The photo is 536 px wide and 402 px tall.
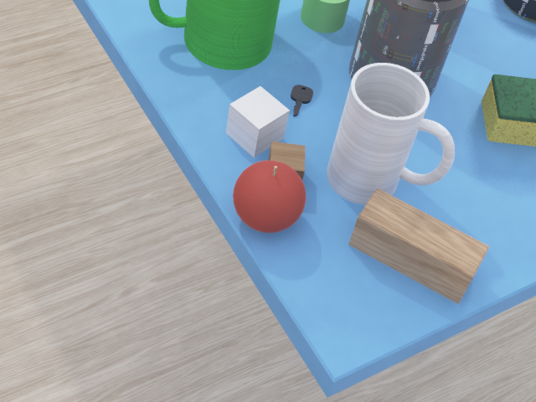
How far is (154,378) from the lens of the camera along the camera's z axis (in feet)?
5.218

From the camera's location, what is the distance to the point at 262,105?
81.1cm

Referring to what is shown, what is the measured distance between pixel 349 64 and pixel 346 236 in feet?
0.682

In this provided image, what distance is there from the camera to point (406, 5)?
787mm

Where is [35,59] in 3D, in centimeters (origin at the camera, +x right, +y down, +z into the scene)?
(-51.8, -31.5, 203.2)

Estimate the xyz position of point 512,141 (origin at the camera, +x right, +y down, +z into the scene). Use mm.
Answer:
(233, -56, 870)

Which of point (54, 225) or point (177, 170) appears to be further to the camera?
point (177, 170)

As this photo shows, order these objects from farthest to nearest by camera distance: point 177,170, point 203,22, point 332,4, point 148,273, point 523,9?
1. point 177,170
2. point 148,273
3. point 523,9
4. point 332,4
5. point 203,22

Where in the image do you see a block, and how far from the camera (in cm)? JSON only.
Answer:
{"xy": [418, 245], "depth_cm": 73.0}

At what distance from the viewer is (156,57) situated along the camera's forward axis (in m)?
0.885

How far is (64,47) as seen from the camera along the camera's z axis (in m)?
2.069

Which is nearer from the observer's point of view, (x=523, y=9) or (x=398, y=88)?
(x=398, y=88)

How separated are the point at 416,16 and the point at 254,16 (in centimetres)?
15.0

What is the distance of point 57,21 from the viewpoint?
211.9 centimetres

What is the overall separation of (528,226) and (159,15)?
1.296 ft

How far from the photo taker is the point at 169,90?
2.820ft

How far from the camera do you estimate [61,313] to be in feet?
5.397

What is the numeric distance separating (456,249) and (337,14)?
1.012ft

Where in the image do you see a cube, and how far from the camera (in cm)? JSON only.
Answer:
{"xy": [256, 121], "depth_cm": 79.7}
